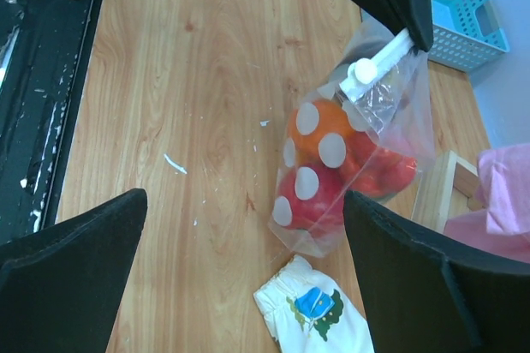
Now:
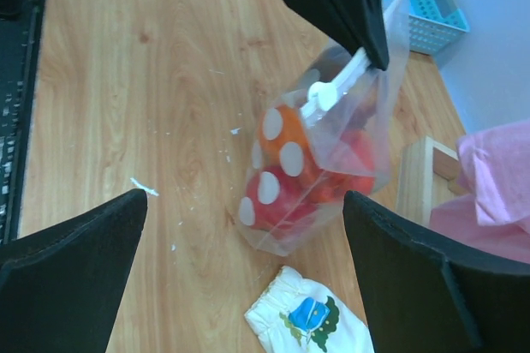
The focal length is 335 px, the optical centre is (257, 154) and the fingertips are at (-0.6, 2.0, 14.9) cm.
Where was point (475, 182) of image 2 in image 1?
[490, 192]
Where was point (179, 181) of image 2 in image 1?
[207, 162]
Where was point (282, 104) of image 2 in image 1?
[319, 98]
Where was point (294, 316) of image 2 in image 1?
[299, 302]
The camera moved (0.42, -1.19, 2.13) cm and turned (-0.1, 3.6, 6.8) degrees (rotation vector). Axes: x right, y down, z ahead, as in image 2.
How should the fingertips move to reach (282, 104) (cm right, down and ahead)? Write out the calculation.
Same point in image 1: (319, 98)
Lens distortion: small
Corrected for the turn = (319, 98) rotated by (0.1, -3.6, -6.8) degrees = (291, 92)
Shift in y = 92 - 104 = -12 px
Pixels from centre = 92 - 154 = -62 px
Depth = (focal length · move down - pixels from centre · move ahead) / shift = (335 · (-1.19) - (-62) · 2.13) / (-12) = (-398.65 - (-132.06)) / (-12) = -266.59 / (-12) = 22.2 cm
Right of the camera = (x - centre x) · depth / focal length = (282 - 257) · 22.2 / 335 = 1.7 cm
Down from the camera = (y - centre y) · depth / focal length = (104 - 154) · 22.2 / 335 = -3.3 cm
Offset = (right, down, depth) - fingertips = (1.7, -3.3, 22.2) - (-0.6, 2.0, 14.9) = (2.3, -5.3, 7.3) cm
Would the fingertips close on that exact spot? no
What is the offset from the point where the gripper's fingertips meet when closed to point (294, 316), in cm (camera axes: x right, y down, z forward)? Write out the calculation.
Same point in image 1: (299, 302)
Lens distortion: small
Corrected for the turn = (299, 302) rotated by (0.1, -3.6, -6.8) degrees = (295, 295)
Shift in y = 295 - 316 = -21 px
Pixels from centre = 295 - 154 = 141 px
Depth = (focal length · move down - pixels from centre · move ahead) / shift = (335 · (-1.19) - 141 · 2.13) / (-21) = (-398.65 - 300.33) / (-21) = -698.98 / (-21) = 33.3 cm
Right of the camera ≈ 3.7 cm
Down from the camera ≈ 16.3 cm
Offset = (right, down, depth) - fingertips = (3.7, 16.3, 33.3) - (-0.6, 2.0, 14.9) = (4.3, 14.3, 18.4) cm
Would the fingertips close on that exact spot? no
